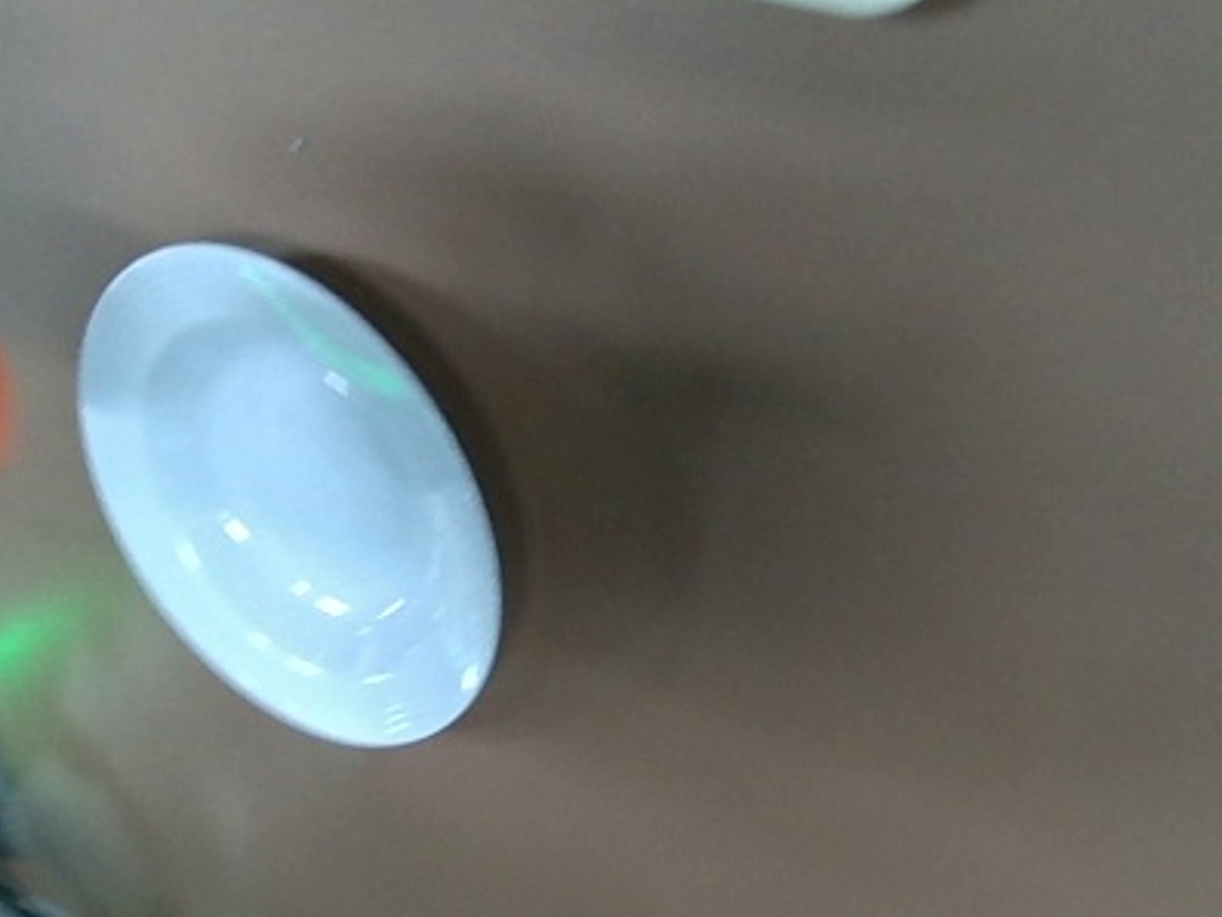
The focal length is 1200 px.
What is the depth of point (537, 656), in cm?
49.0
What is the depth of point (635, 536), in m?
0.433
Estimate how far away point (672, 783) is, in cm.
48.2
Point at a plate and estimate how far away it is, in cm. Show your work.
Pixel: (290, 496)
Endpoints: (134, 262), (445, 728)
Span in the image = sqrt((445 - 134)**2 + (728 - 262)**2) = 560 px
True span ~ 21.8 cm
Depth = focal length * true span / span in the image = 1200 * 21.8 / 560 = 46.7 cm
